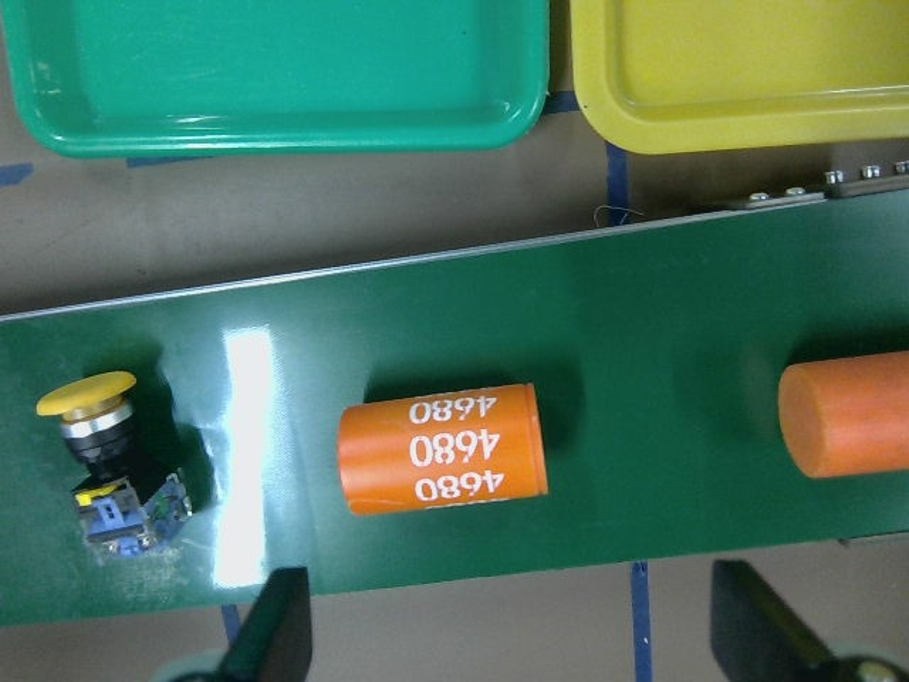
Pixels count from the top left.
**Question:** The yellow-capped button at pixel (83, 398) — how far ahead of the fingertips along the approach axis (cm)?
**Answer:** 11.0

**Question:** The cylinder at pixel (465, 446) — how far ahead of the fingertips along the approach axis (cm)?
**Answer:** 9.4

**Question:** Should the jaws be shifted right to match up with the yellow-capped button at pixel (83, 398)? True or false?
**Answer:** False.

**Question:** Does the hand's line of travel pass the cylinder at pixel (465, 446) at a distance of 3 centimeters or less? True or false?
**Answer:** True.

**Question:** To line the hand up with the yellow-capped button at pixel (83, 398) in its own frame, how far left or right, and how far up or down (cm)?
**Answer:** 16.4 left and 2.6 up

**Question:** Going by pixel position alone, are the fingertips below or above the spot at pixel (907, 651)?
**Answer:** Above.

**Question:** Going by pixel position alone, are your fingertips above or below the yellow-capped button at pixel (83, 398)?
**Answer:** Below.

